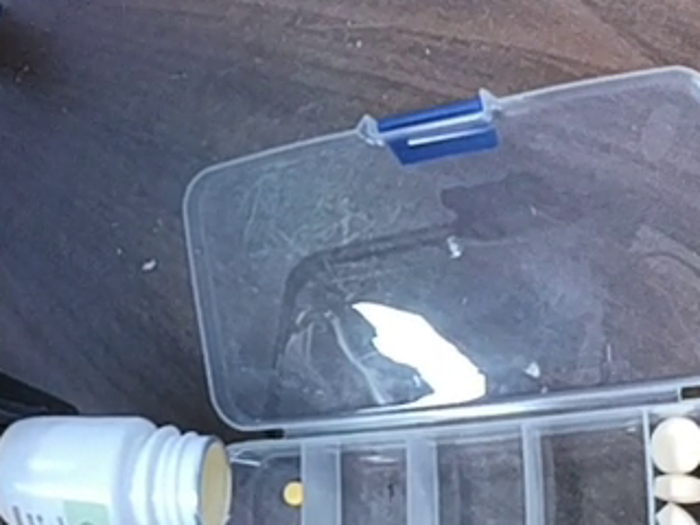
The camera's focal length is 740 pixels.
Q1. Along the viewing direction, how far away is pixel (47, 127), in mm? Reply in plain English.
A1. The image puts pixel (47, 127) at a depth of 270 millimeters.

Q2. Along the viewing direction, how far away is pixel (14, 171), in mm? Reply in plain English.
A2. The image puts pixel (14, 171) at a depth of 270 millimeters.

Q3. Along the viewing direction, how far away is pixel (261, 171), in mm? Reply in plain English.
A3. The image puts pixel (261, 171) at a depth of 218 millimeters.

